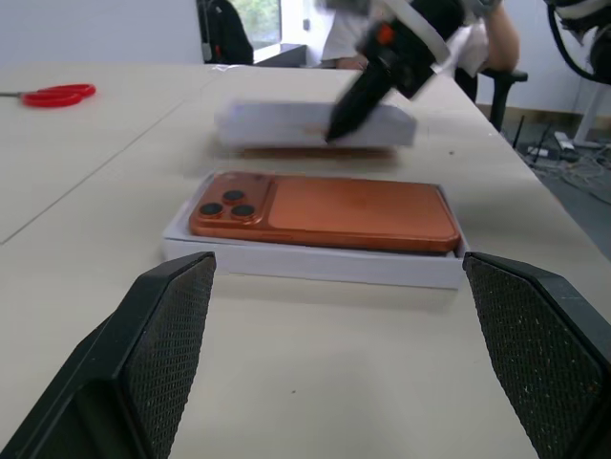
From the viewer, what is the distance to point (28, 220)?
26.7cm

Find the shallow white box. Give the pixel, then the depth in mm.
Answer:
(315, 263), 217 mm

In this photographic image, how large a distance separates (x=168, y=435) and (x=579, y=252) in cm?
27.5

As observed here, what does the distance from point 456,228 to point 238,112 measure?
0.23 meters

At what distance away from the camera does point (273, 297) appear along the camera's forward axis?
20.8 centimetres

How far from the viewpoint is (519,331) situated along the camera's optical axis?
0.08 metres

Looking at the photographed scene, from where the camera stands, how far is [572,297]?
69mm

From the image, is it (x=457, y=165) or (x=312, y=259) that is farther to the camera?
(x=457, y=165)

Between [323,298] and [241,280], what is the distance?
5.0 centimetres

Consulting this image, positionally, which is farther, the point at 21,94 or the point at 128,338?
the point at 21,94

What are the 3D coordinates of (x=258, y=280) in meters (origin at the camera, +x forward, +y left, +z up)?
(0.220, 0.028, -0.029)

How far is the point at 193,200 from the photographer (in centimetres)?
25.2

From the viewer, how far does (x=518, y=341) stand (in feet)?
0.25

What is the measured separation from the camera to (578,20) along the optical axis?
294 millimetres

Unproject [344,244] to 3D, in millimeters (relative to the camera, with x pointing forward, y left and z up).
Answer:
(218, -22, -8)

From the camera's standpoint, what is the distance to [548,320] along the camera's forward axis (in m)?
0.07

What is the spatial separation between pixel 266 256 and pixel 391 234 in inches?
2.88

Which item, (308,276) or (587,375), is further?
(308,276)
